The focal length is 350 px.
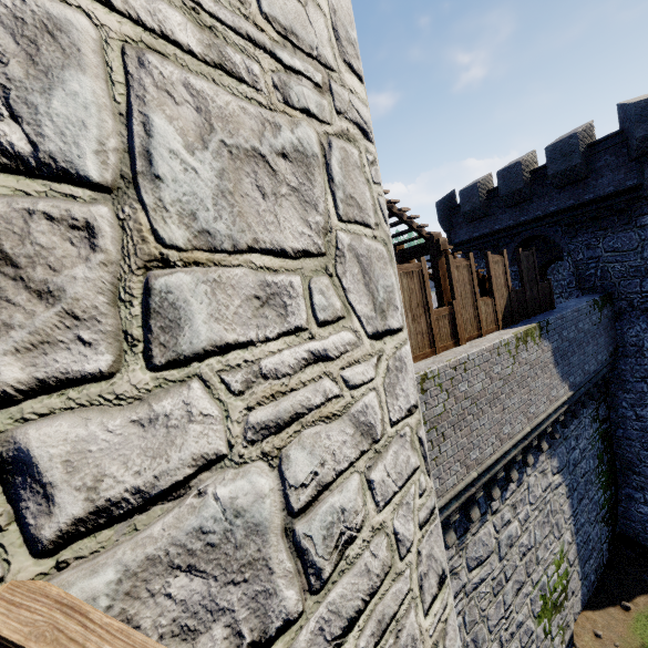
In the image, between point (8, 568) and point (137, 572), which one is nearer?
point (8, 568)

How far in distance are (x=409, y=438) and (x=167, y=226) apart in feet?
7.16

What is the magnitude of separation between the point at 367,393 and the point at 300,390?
634 millimetres

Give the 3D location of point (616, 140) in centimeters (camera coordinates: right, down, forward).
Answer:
(1091, -685, 1297)

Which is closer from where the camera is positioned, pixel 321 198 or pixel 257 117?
pixel 257 117

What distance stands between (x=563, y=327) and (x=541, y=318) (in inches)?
42.4

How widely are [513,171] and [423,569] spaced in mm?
18375

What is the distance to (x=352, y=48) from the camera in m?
2.66

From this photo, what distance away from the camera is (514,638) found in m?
8.87

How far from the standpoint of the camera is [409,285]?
761 centimetres

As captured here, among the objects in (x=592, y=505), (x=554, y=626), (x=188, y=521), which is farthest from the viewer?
(x=592, y=505)

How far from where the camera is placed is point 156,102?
1360mm

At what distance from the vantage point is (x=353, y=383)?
2167mm

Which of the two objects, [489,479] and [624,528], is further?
[624,528]

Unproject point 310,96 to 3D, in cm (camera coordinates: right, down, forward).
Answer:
(-8, -137, 216)

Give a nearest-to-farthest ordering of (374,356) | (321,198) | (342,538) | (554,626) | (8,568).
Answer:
(8,568), (342,538), (321,198), (374,356), (554,626)

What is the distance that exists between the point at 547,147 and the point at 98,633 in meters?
19.1

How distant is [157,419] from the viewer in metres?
1.22

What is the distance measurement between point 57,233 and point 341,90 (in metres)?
2.15

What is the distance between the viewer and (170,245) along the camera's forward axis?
1.33 metres

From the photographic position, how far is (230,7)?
172 centimetres

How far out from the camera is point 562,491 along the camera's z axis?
11.3 metres

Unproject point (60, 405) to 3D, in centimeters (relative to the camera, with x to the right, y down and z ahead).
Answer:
(-74, 23, 102)
